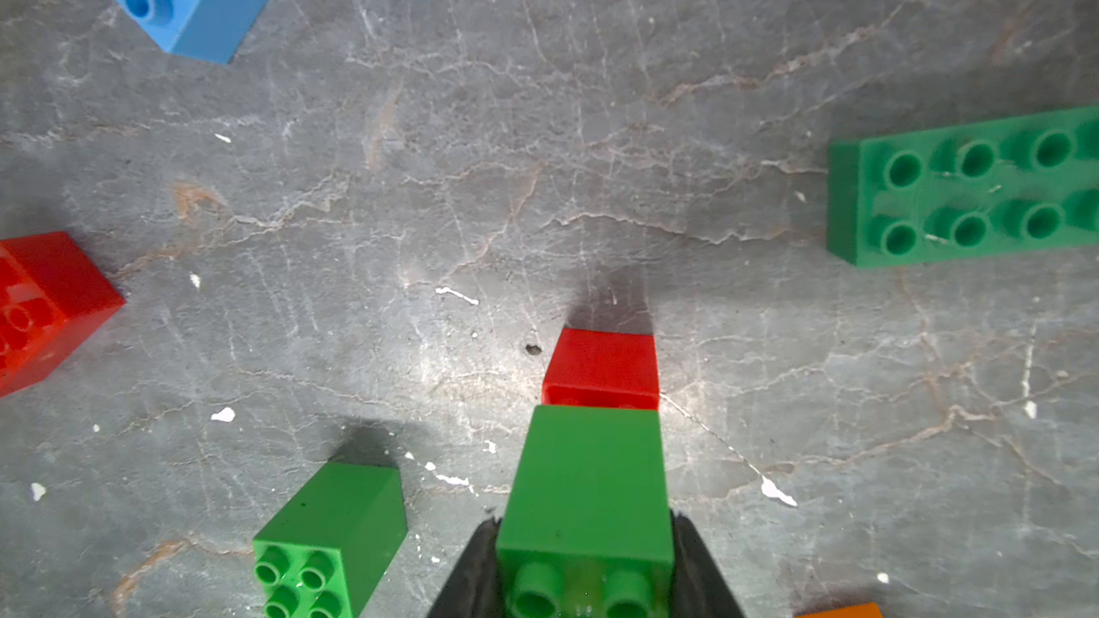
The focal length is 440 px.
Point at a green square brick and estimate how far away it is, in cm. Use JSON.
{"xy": [586, 549], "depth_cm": 7.7}
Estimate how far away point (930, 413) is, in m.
0.148
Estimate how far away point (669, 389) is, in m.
0.155
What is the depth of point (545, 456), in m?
0.097
